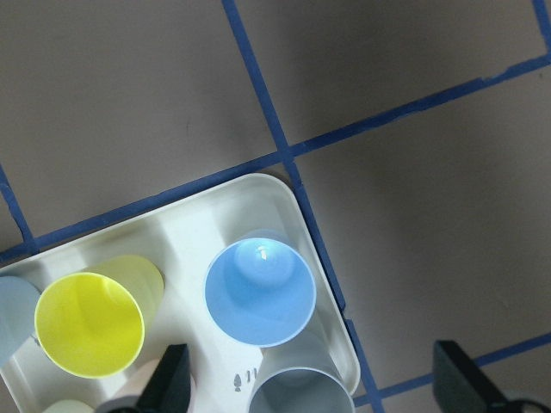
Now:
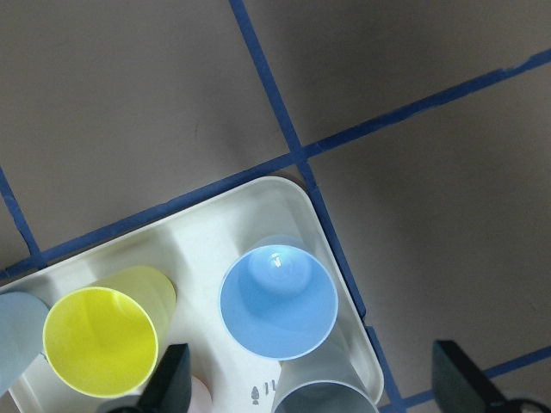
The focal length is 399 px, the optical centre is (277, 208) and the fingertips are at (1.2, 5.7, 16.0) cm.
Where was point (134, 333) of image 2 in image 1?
[122, 318]
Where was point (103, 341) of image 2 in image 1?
[92, 324]
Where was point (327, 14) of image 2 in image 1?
[318, 19]
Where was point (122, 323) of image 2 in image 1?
[111, 308]
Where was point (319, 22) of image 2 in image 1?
[310, 27]
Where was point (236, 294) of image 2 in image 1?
[221, 284]
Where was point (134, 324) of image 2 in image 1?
[122, 309]
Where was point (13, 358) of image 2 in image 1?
[4, 340]
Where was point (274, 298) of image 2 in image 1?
[257, 289]
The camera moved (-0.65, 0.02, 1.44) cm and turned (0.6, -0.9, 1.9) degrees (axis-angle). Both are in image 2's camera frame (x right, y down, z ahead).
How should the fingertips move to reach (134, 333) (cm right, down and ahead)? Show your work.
Same point in image 1: (122, 318)
Lens distortion: small
With the camera's turn undone = (122, 318) rotated by (-0.6, 0.9, -1.9) degrees = (132, 327)
Shift in y = 327 - 333 = -6 px, too small to triangulate
Estimated depth: about 31.6 cm
Right of the camera = (x - centre x) * depth / focal length = (134 - 277) * 31.6 / 399 = -11.3 cm
Down from the camera = (y - centre y) * depth / focal length = (333 - 208) * 31.6 / 399 = 9.9 cm
From the fingertips = (right, down, depth) - fingertips = (-11.3, 9.9, 31.6) - (1.2, 5.7, 16.0) = (-12.5, 4.2, 15.6) cm
Between the fingers? no
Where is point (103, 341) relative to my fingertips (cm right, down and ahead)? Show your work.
Same point in image 1: (92, 324)
Lens distortion: small
With the camera's turn undone = (92, 324) rotated by (-0.6, 0.9, -1.9) degrees = (103, 334)
Shift in y = 334 - 341 = -7 px, too small to triangulate
Estimated depth: about 29.2 cm
Right of the camera = (x - centre x) * depth / focal length = (103 - 277) * 29.2 / 399 = -12.7 cm
Down from the camera = (y - centre y) * depth / focal length = (341 - 208) * 29.2 / 399 = 9.7 cm
From the fingertips = (right, down, depth) - fingertips = (-12.7, 9.7, 29.2) - (1.2, 5.7, 16.0) = (-13.9, 4.0, 13.2) cm
Between the fingers? no
